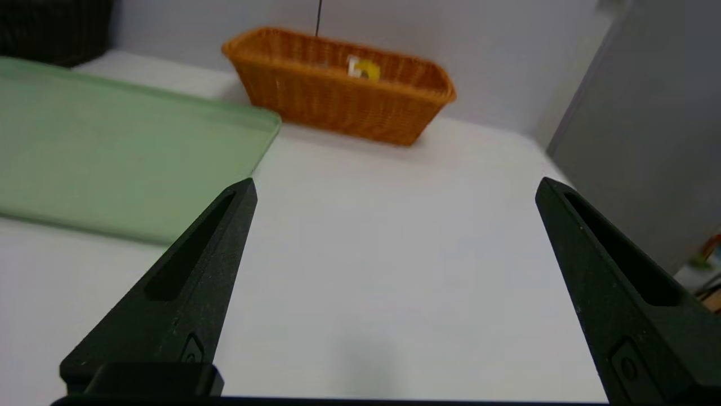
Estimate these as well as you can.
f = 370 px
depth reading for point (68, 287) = 23.0 cm.
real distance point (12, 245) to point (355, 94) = 33.7 cm.
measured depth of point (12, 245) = 24.8 cm.
